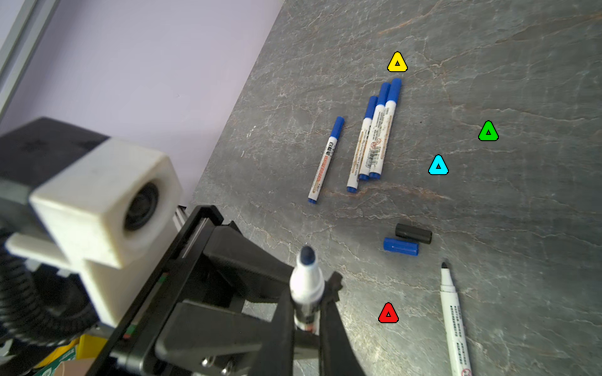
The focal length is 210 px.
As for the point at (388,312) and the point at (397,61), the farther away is the point at (397,61).
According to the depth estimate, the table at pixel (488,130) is two hundred nineteen millimetres from the camera.
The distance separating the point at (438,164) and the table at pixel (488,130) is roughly fifty-four millimetres.
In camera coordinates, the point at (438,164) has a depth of two hundred thirty-nine millimetres.
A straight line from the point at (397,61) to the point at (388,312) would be three hundred sixteen millimetres long.
